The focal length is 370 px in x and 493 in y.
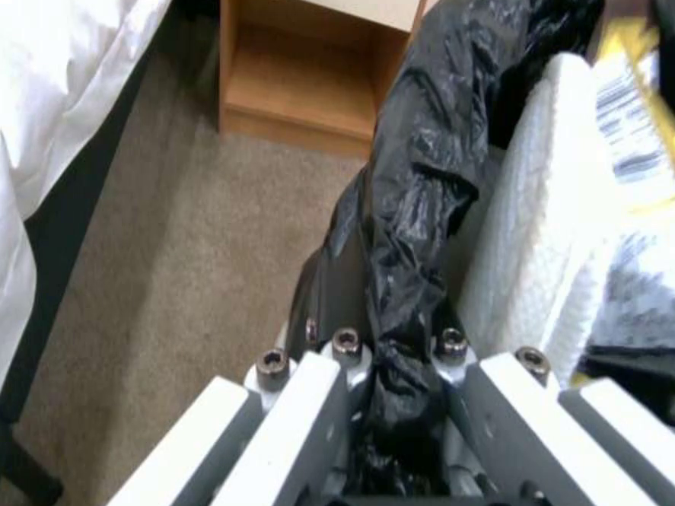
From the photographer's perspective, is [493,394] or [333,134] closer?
[493,394]

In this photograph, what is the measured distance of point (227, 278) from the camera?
0.71 meters

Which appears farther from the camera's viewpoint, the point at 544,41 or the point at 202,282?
the point at 202,282

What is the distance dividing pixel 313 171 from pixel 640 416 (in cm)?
85.2

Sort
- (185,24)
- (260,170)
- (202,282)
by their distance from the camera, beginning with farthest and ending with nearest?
(185,24)
(260,170)
(202,282)

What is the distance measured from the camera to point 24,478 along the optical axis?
1.439 ft

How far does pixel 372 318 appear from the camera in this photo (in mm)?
98

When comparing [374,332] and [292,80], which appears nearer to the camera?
[374,332]

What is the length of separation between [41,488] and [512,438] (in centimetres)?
59.0

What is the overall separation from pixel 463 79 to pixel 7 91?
245 millimetres

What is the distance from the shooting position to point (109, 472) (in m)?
0.52

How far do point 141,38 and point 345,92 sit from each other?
621 mm

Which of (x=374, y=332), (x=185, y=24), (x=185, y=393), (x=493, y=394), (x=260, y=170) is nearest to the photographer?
(x=493, y=394)

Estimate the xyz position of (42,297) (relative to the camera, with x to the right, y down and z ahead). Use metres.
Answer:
(-0.299, 0.034, 0.376)

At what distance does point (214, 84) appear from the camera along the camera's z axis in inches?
36.85

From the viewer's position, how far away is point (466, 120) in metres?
0.11

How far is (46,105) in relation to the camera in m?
0.25

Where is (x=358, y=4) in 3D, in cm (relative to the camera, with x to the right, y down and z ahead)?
(4.0, -35.7, 70.7)

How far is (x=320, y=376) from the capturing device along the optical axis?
0.08 metres

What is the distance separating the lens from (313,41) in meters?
1.01

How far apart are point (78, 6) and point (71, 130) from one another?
75 millimetres

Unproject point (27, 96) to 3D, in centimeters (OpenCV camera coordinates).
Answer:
(-18.9, -7.2, 22.7)

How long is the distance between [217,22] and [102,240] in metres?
0.61
